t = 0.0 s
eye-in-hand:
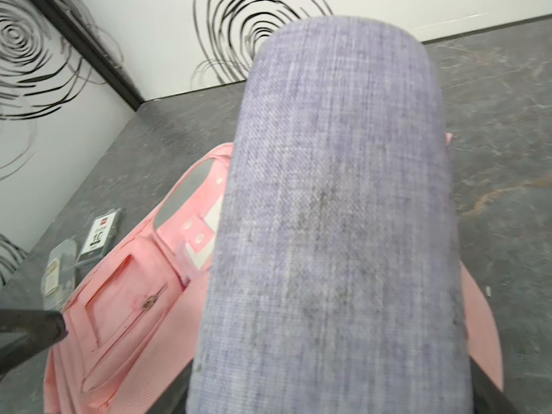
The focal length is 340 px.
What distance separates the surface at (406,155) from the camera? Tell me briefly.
Approximately 7.7cm.

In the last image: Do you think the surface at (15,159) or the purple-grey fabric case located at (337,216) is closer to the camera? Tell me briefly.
The purple-grey fabric case located at (337,216) is nearer the lens.

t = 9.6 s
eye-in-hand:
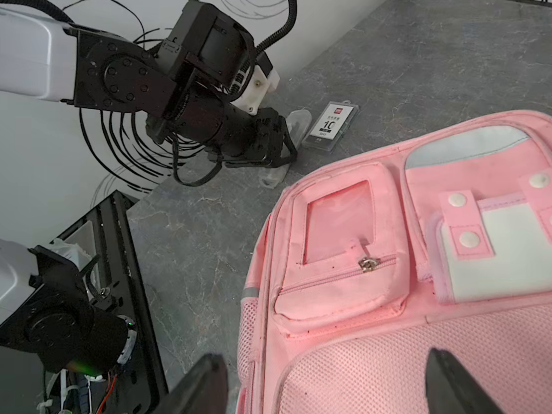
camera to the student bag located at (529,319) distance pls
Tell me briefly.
It's roughly 17.0cm from the lens.

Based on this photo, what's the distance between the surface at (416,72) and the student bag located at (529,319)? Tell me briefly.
~41.9cm

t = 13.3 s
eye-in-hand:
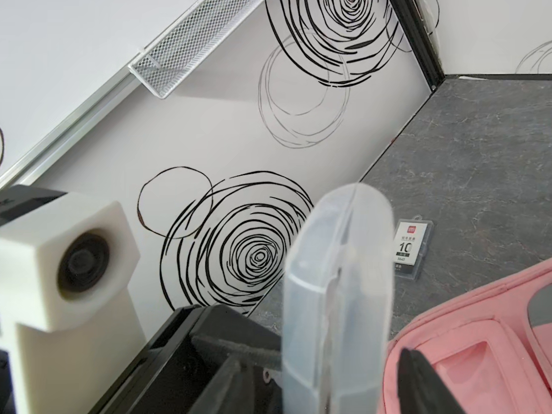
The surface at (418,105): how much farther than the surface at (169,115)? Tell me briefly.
by 18.2cm

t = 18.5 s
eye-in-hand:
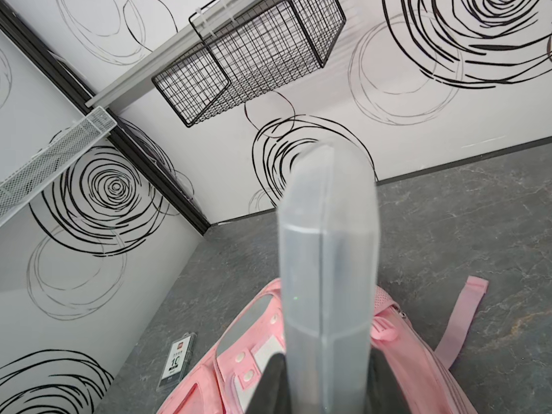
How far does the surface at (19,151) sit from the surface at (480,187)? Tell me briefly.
Close to 91.8cm.

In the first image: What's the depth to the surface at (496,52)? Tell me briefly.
Somewhere near 41.6cm.

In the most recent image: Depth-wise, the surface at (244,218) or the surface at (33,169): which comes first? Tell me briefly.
The closer one is the surface at (33,169).

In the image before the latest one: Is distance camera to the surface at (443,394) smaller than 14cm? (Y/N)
Y

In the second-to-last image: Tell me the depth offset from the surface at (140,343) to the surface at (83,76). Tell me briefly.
Close to 32.9cm.

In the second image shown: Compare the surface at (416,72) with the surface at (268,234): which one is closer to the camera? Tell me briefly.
The surface at (268,234) is closest.

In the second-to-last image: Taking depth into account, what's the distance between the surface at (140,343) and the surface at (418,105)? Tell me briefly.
Somewhere around 74.6cm.

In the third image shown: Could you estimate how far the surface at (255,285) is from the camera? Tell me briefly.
The surface at (255,285) sits about 70.2cm away.

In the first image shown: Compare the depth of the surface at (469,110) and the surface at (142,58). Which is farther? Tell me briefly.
The farther one is the surface at (142,58).

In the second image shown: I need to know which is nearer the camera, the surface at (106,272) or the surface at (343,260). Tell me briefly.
Going with the surface at (343,260).

